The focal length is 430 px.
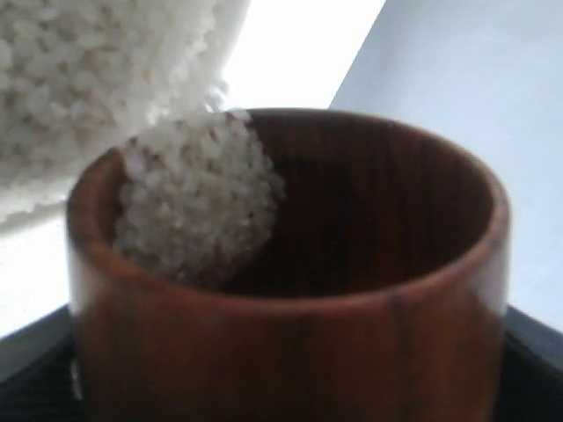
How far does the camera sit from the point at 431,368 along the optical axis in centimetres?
6.1

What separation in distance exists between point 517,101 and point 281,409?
33.2 centimetres

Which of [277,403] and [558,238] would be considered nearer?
[277,403]

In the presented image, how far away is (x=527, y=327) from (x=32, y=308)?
0.798ft

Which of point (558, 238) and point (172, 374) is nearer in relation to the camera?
point (172, 374)

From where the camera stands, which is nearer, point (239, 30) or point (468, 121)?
point (239, 30)

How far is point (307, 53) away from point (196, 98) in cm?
18.6

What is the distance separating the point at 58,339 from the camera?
77mm

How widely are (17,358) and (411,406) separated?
0.203 ft

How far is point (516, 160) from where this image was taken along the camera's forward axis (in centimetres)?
33.0

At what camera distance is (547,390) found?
70 millimetres

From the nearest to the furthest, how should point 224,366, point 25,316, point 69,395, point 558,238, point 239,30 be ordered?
point 224,366
point 69,395
point 239,30
point 25,316
point 558,238

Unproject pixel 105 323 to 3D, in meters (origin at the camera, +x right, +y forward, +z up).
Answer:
(-0.025, 0.063, -0.019)

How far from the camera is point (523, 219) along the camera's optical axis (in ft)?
1.098

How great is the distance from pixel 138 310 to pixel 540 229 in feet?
1.132

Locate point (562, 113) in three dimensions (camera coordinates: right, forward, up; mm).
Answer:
(196, 303, 55)

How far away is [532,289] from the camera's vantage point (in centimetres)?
34.0

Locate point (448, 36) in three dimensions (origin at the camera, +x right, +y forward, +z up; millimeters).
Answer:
(132, 345, 124)

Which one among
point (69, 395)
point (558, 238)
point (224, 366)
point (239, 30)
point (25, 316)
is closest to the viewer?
point (224, 366)

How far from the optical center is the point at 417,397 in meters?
0.061

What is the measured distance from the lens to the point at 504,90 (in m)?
0.327

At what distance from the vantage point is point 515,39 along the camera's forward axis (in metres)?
0.316

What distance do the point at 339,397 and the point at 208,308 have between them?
0.069ft
